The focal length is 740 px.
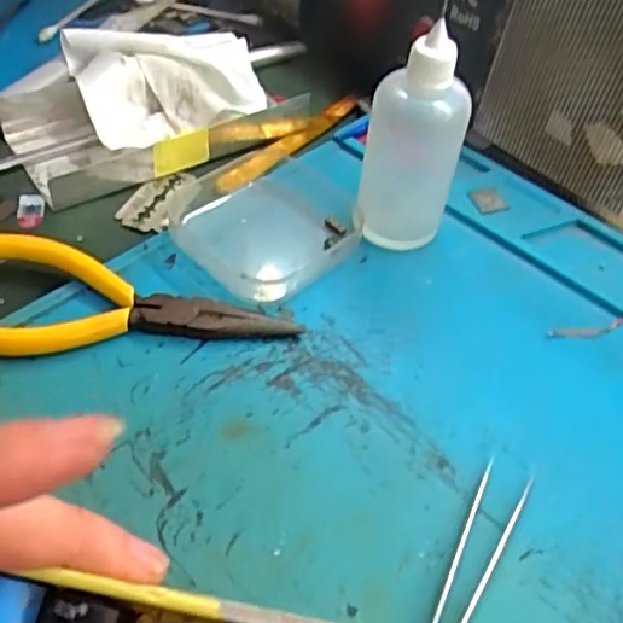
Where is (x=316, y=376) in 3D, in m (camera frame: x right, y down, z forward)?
(0.002, 0.022, 0.256)

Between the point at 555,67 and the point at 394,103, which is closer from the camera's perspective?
the point at 394,103

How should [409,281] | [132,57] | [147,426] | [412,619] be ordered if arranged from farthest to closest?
[132,57], [409,281], [147,426], [412,619]

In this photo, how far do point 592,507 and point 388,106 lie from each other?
15.1 centimetres

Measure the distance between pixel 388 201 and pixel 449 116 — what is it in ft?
0.14

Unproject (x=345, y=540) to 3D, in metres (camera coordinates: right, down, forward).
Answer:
(0.010, 0.067, 0.215)

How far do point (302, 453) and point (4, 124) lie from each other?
209 millimetres

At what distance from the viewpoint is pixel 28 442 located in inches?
5.17

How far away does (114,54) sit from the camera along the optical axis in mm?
342

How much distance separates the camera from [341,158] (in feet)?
1.11

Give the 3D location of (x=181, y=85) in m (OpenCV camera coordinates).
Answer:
(-0.059, -0.103, 0.342)

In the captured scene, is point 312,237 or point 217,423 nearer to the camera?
point 217,423

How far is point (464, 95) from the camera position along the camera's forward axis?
10.56 inches

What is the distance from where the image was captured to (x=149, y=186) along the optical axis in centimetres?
31.8

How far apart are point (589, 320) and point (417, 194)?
80 mm

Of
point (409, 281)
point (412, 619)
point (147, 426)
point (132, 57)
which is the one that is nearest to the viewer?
point (412, 619)

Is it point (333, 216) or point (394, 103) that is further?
point (333, 216)

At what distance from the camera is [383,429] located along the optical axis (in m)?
0.24

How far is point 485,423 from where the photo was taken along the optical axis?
0.810ft

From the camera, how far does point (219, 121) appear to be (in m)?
0.34

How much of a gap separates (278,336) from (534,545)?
4.25 inches

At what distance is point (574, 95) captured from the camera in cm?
31.5

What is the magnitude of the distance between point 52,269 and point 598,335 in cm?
20.4
